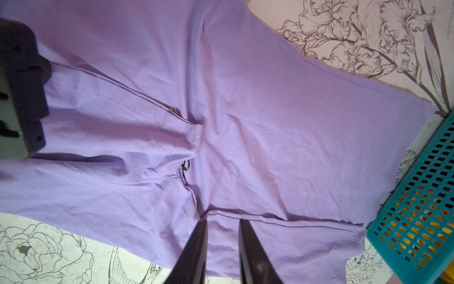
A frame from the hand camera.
### Give the straight-line distance between the teal plastic basket at column 410, row 235 and the tool tip. [centimetres] Digits only.
35.5

### Tell me the gap between the fingertips and the lavender cloth at column 305, row 139. [centimetres] Digits only.
20.8

